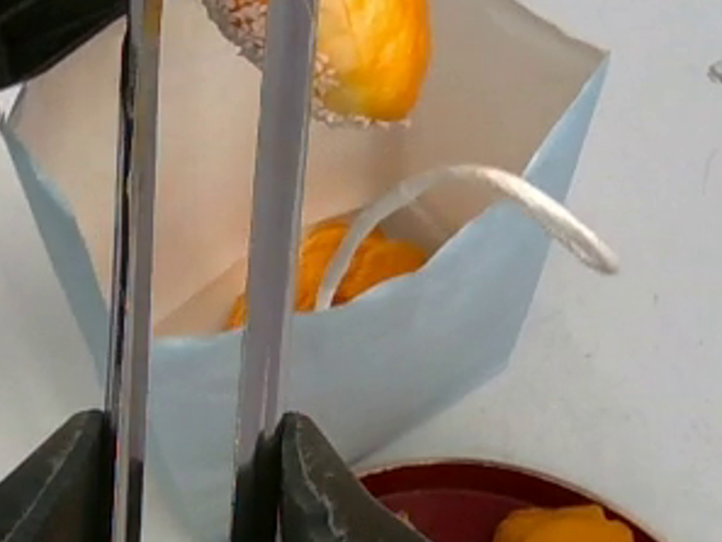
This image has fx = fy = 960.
### Quick one: depth of point [574, 205], in mm? Answer in a sentence.
The camera's distance to point [574, 205] comes out to 642 millimeters.

### Camera distance of point [271, 319], in mm? Answer in a sentence.
The range from the camera to point [271, 319] is 145 millimeters.

### Give me the depth of point [621, 224]. Use mm. Answer in a sentence.
The z-distance from the camera to point [621, 224] is 636 millimeters.

### Could you check if point [715, 363] is closer to the camera than 930 millimeters? Yes or no?
yes

